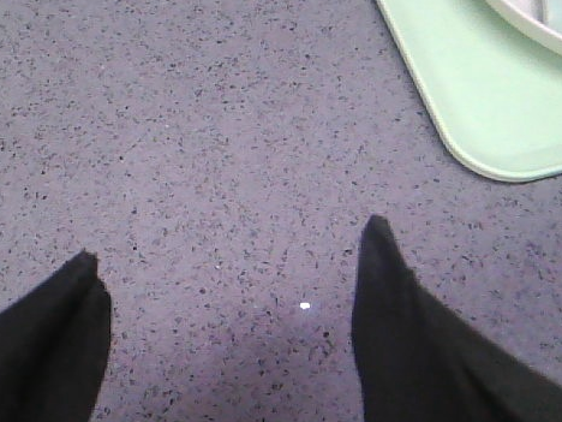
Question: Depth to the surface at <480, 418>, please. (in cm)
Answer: The depth is 7.6 cm.

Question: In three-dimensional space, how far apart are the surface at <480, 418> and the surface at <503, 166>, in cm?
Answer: I'd say 25.2 cm.

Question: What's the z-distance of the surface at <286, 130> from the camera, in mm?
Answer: Roughly 317 mm.

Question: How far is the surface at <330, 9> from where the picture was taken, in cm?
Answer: 35.4 cm.

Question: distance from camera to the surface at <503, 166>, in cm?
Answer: Maybe 30.7 cm.

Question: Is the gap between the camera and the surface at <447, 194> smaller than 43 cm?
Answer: Yes.

